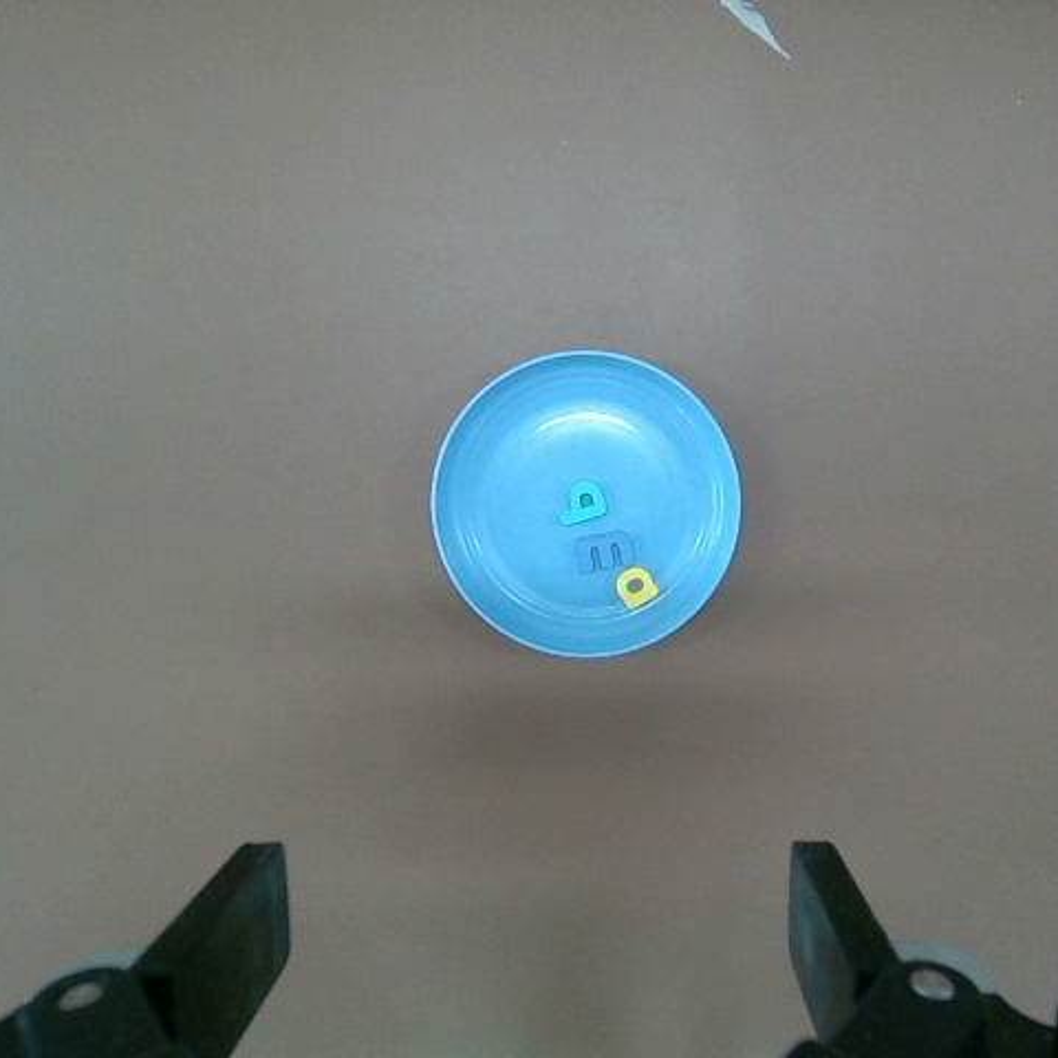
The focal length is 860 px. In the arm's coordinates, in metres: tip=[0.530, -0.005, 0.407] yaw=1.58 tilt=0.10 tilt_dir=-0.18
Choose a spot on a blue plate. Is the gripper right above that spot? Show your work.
Blue plate: at (585, 483)
Where the gripper would land: (591, 519)
Offset right in the picture ≈ -0.004 m
Offset up in the picture ≈ 0.023 m
Picture right, in the arm's axes = (cos(yaw), sin(yaw)) = (cos(1.58), sin(1.58)) = (-0.009, 1.000)
Picture up, in the arm's axes = (-sin(yaw), cos(yaw)) = (-1.000, -0.009)
Move = offset right × picture right + offset up × picture up = -0.004 × (-0.009, 1.000) + 0.023 × (-1.000, -0.009) = (-0.023, -0.004) m
Target = tip + move = (0.530, -0.005) + (-0.023, -0.004) = (0.507, -0.009) m
Distance to move = √((-0.023)² + (-0.004)²) = 0.023 m
Lined up (within 0.02 m)? 0.023 ≥ 0.02, so no
